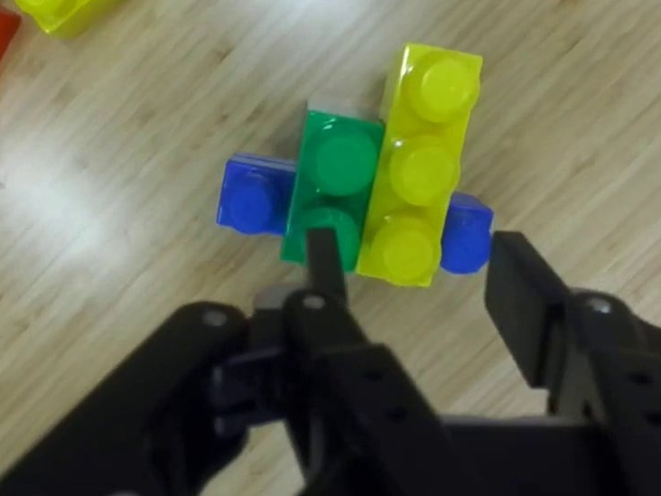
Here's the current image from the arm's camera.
With the gripper fingers opening to 10 millimetres, is the yellow stub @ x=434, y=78 narrow enough to fit between them? (Y/N) N
To be centred horizontally in the shot, must the yellow stub move to the right or to the left? left
